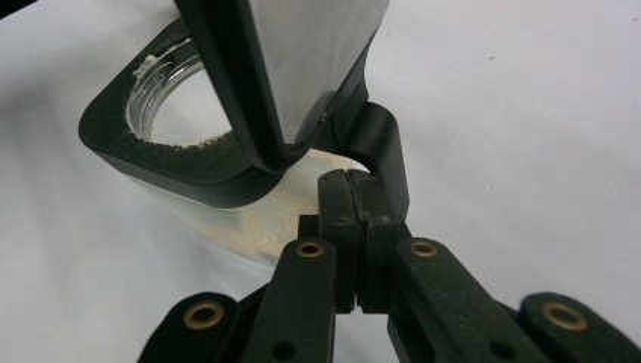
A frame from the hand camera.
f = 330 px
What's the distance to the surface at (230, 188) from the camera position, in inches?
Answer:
3.4 inches
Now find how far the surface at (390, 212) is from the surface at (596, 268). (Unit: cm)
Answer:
10.9 centimetres
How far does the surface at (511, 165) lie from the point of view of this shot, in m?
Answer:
0.159 metres
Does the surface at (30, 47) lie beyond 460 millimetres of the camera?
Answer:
nope
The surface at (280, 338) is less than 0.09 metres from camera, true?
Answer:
yep
